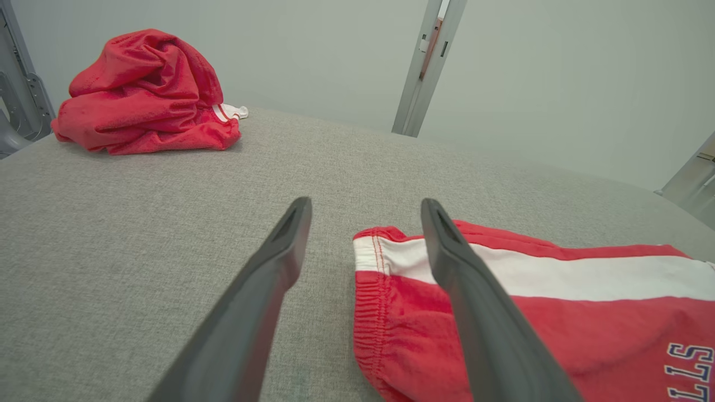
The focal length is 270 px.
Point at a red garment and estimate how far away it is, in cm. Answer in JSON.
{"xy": [142, 108], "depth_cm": 26.6}
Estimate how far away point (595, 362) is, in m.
0.140
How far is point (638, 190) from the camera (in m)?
0.509
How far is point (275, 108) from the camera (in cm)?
75.6
